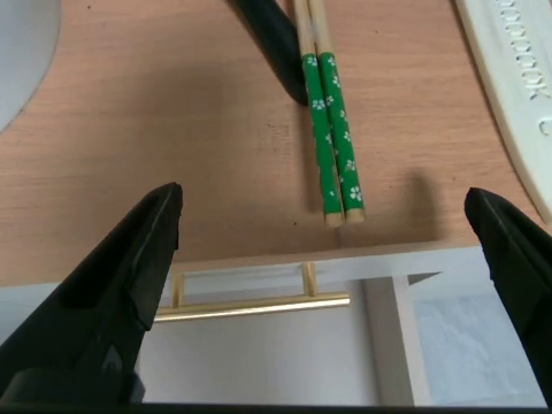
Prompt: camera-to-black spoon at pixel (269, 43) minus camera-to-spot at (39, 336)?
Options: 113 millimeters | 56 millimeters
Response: 113 millimeters

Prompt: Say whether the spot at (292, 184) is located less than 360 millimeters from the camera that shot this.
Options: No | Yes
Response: Yes

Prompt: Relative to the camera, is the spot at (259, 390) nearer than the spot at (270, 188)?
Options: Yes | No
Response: No

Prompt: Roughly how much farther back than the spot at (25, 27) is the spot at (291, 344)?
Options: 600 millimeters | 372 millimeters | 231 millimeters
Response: 372 millimeters

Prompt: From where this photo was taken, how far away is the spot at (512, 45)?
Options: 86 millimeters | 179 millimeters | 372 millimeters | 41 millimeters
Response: 179 millimeters

